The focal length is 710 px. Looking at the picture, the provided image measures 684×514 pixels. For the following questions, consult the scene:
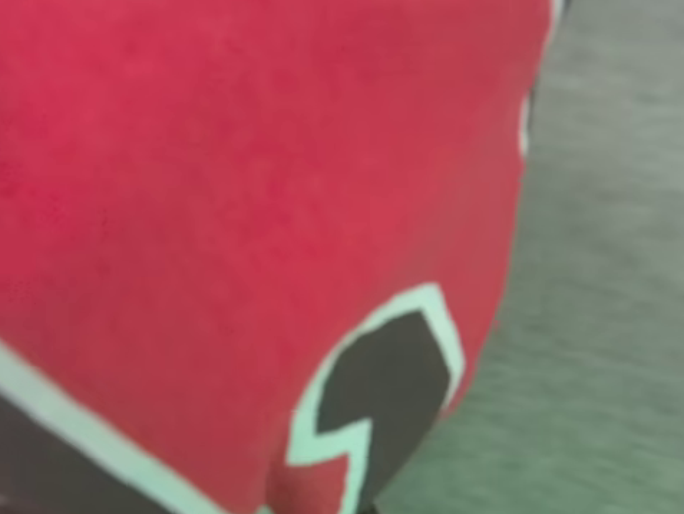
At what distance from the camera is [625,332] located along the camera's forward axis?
0.125 meters

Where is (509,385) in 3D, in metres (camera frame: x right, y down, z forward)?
(0.029, 0.022, 0.125)

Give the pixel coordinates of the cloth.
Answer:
(65, 244)

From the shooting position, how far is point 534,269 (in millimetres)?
128

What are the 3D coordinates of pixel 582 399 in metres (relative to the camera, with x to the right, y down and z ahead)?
(0.041, 0.024, 0.124)

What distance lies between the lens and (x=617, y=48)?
13.3 cm

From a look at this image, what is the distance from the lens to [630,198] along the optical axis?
12.8 centimetres

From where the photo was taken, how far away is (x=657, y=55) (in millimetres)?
132

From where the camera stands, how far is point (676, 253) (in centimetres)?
12.6

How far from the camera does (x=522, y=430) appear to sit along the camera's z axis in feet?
0.407

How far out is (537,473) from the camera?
123 millimetres
